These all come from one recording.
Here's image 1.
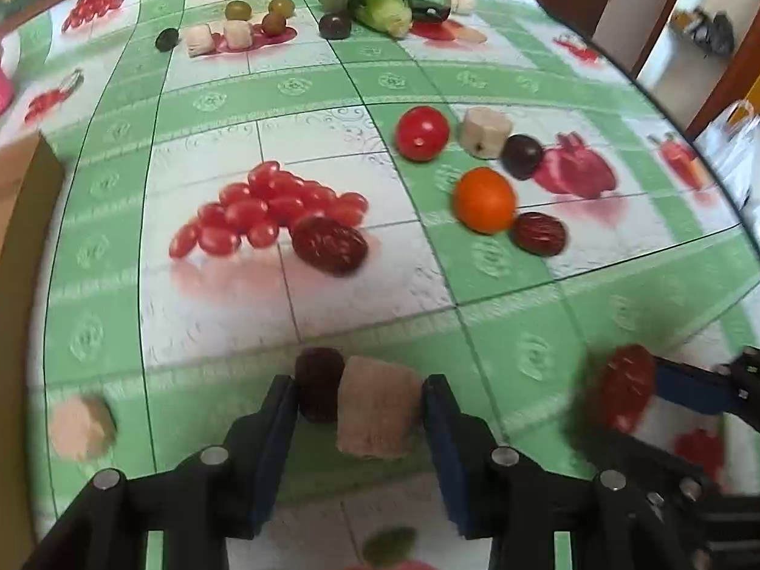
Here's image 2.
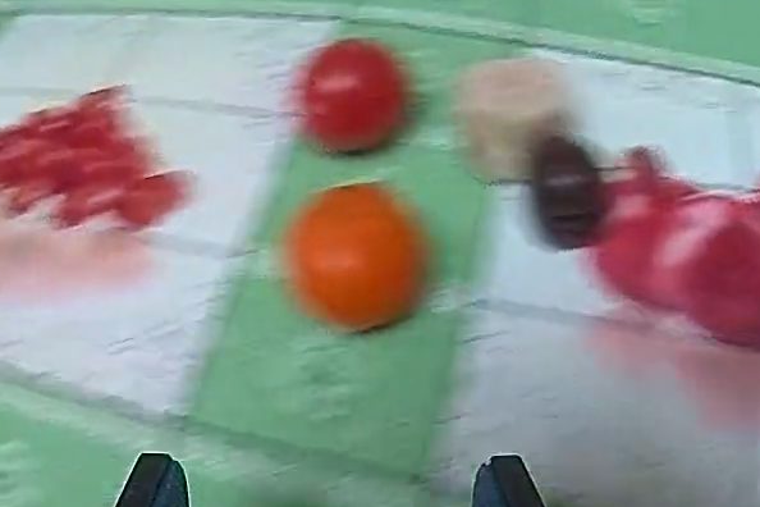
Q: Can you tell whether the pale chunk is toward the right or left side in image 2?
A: right
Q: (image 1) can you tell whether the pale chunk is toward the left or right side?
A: left
